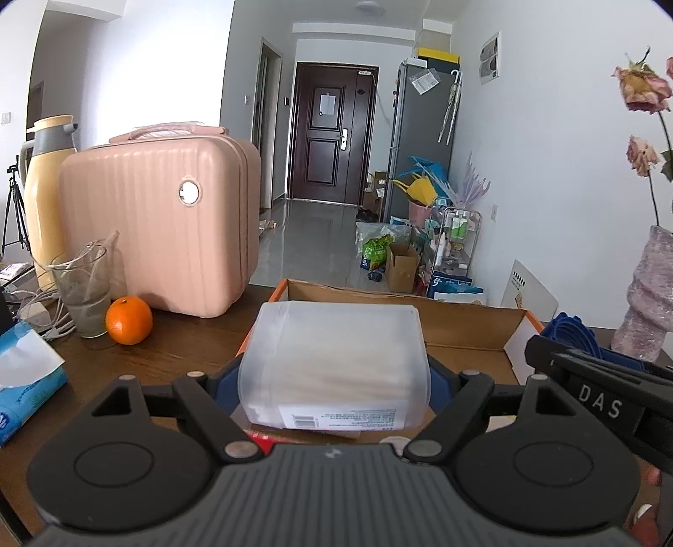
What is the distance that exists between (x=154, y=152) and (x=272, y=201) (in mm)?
3868

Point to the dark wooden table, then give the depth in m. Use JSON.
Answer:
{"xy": [177, 345], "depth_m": 0.344}

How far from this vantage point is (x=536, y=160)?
3.672 ft

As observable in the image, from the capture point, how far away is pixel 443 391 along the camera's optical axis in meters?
0.108

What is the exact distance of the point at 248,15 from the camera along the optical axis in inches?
80.94

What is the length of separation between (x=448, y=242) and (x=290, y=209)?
2.684m

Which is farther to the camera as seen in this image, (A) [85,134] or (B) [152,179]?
(A) [85,134]

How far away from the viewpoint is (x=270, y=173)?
3.746 meters

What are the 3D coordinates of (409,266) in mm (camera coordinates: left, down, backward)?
(-509, -92, -2105)

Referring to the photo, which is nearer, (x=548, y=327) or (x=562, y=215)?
(x=548, y=327)

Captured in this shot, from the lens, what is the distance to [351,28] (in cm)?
323.0

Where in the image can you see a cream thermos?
[44,185]

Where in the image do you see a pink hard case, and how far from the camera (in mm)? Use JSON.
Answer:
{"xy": [164, 219], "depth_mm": 326}

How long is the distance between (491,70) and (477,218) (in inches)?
40.01

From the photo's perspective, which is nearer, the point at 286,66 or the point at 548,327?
the point at 548,327

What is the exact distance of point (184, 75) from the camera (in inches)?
79.61

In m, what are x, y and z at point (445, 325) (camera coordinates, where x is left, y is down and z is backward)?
(-0.142, 0.058, -0.384)

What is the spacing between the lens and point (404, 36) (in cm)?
320.1

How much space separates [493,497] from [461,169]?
2585 mm

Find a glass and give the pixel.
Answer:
(84, 290)

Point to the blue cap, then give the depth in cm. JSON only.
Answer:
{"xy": [576, 337], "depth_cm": 15.5}

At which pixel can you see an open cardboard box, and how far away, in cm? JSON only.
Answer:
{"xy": [467, 328], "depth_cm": 38.2}

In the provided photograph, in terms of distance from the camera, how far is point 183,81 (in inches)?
80.57
